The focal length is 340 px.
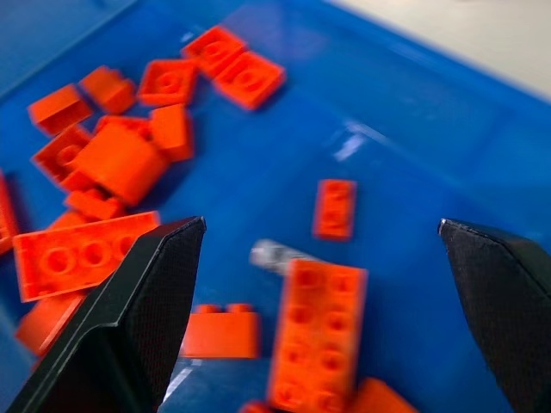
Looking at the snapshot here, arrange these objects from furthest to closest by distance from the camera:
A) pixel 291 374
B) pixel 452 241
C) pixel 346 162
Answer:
1. pixel 346 162
2. pixel 291 374
3. pixel 452 241

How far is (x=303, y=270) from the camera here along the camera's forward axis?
14.5cm

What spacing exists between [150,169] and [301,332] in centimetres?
11.7

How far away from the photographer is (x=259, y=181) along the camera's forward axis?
0.187 m

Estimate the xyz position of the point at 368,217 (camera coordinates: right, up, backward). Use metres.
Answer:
(0.049, -0.006, -0.172)

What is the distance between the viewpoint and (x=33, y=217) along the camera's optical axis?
0.192 m

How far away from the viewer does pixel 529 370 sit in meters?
0.065

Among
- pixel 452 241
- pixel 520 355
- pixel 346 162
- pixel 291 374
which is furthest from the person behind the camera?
pixel 346 162

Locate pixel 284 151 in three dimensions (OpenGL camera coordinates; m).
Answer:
(0.007, 0.031, -0.193)

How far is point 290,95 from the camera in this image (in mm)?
207

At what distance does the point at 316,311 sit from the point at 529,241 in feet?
0.275

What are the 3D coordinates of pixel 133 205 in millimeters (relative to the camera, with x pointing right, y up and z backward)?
(-76, 1, -185)

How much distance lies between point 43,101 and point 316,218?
0.191 meters

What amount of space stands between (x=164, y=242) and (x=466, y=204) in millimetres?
150

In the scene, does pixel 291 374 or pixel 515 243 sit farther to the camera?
pixel 291 374

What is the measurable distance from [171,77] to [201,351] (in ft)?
0.541

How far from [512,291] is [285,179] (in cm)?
12.8

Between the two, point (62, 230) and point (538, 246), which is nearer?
point (538, 246)

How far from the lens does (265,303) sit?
6.20 inches

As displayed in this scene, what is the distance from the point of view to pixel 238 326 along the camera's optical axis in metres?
0.146

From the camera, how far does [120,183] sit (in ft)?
0.578

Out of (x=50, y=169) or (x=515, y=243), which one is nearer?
(x=515, y=243)

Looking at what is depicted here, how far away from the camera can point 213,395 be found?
0.468ft
